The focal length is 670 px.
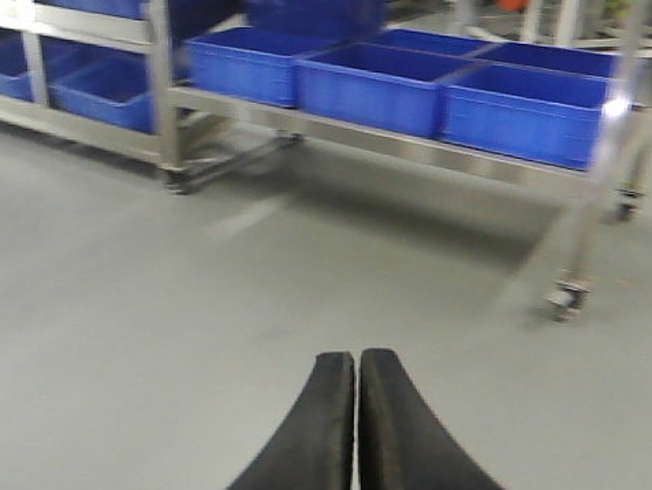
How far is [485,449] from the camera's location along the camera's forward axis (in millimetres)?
1389

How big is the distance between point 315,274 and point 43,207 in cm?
103.3

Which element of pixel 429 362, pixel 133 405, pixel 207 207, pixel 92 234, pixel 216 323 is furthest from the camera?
pixel 207 207

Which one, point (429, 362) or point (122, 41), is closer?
point (429, 362)

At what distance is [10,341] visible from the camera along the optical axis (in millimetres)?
1713

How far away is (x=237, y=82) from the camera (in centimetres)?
223.5

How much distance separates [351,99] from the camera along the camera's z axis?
2037 mm

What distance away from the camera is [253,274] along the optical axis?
6.621 ft

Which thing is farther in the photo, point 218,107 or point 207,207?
point 207,207

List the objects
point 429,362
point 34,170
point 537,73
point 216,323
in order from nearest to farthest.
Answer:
point 429,362, point 216,323, point 537,73, point 34,170

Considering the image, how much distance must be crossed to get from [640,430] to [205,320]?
106.9 cm

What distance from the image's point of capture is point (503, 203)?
2.495 metres

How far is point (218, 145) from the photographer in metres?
2.912

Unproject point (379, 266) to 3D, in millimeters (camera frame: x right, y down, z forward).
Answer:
(164, 65, 2071)

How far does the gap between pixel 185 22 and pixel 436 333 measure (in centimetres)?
141.8

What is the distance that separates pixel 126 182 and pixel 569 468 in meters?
1.878

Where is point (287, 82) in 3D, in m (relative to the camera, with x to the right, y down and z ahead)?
(-0.119, -0.509, 2.123)

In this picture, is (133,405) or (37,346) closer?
(133,405)

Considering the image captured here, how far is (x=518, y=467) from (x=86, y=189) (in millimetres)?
1834

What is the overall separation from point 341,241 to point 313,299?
14.15 inches

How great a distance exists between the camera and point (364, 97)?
6.596ft

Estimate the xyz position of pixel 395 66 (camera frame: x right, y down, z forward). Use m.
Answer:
(0.237, -0.606, 2.279)

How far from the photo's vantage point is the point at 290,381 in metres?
1.585
